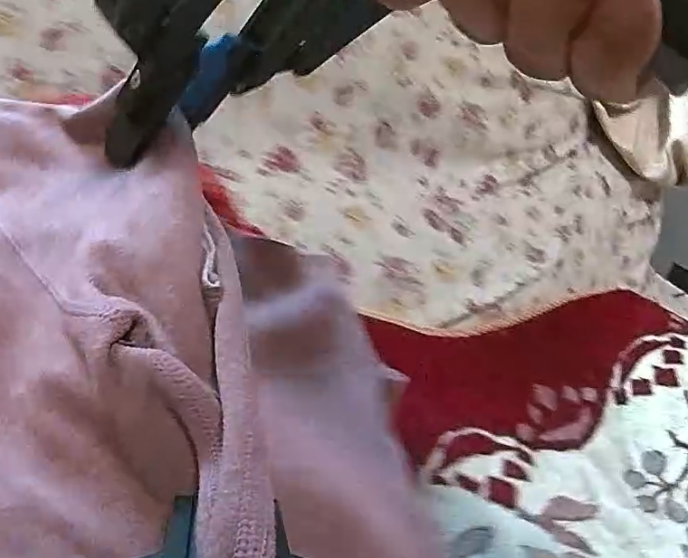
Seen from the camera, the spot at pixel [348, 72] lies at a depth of 0.504m.
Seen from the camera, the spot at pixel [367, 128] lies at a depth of 0.528m.
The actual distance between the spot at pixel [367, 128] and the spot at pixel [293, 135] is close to 0.081m.
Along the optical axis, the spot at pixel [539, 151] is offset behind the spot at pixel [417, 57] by 0.122m.
